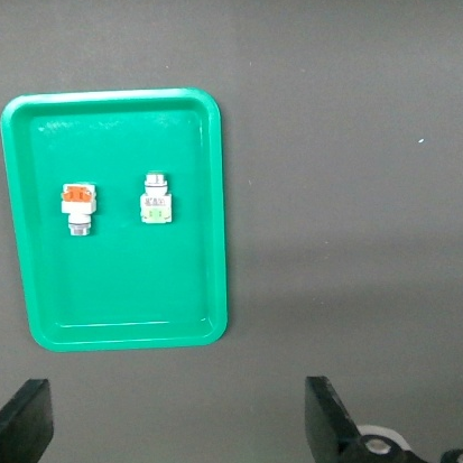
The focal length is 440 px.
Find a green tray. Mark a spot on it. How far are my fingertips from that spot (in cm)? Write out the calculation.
Where the fingertips would meet: pixel (180, 406), depth: about 16.4 cm
Green tray: pixel (130, 285), depth: about 59.7 cm
Forward = object depth - fingertip depth = 59.7 - 16.4 = 43.3 cm
Right of the fingertips: about -9.5 cm
Down from the fingertips: about -0.3 cm
Total distance = sqrt(forward^2 + right^2 + down^2) = sqrt(43.3^2 + (-9.5)^2 + (-0.3)^2) = 44.3 cm
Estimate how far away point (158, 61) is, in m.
0.534
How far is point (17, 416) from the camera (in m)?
0.125
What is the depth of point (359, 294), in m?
0.607
